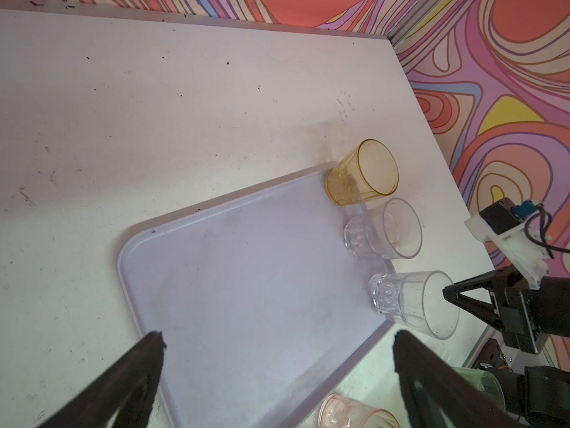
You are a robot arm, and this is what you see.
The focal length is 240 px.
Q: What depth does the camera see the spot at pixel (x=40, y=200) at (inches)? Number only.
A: 9.2
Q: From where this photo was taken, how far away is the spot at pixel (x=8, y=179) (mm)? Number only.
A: 224
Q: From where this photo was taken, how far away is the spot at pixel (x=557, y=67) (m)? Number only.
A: 0.492
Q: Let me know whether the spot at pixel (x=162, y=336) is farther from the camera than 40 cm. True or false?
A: False
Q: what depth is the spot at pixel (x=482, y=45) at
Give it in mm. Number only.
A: 569
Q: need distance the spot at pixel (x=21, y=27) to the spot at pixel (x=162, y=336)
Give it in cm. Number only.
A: 36.1
